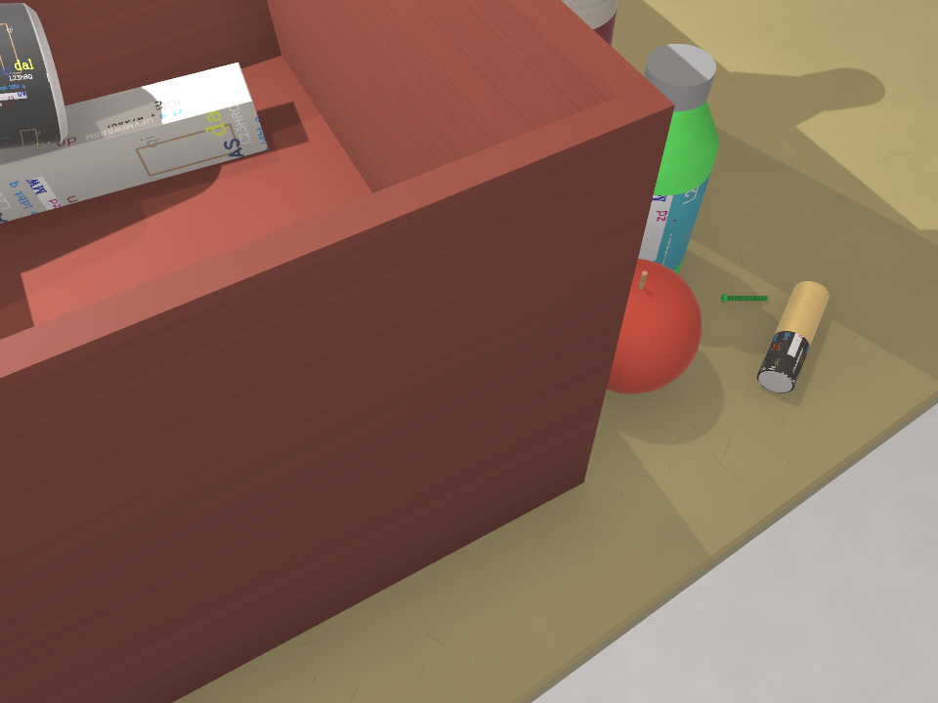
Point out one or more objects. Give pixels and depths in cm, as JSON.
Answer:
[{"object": "bolt", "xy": [743, 298], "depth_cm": 41.5}]

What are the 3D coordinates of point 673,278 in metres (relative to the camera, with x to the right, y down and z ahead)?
(0.097, -0.034, 0.354)

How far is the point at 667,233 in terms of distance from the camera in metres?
0.380

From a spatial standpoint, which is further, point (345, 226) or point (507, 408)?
point (507, 408)

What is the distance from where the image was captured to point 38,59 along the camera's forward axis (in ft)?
1.279

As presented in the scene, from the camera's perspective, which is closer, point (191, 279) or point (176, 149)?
point (191, 279)

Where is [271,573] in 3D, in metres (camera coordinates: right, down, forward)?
(-0.070, 0.078, 0.264)

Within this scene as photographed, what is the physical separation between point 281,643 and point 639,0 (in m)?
0.521

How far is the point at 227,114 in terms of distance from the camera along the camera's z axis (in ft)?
1.517

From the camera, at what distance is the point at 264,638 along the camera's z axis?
0.308m

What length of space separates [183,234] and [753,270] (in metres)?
0.339

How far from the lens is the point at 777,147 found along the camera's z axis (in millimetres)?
485

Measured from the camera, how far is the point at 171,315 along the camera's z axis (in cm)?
14.9

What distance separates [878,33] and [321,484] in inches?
21.41

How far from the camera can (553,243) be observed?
196 millimetres

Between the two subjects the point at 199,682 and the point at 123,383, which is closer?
the point at 123,383

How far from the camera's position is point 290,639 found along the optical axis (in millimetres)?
324

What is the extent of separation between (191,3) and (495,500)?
39.2 centimetres
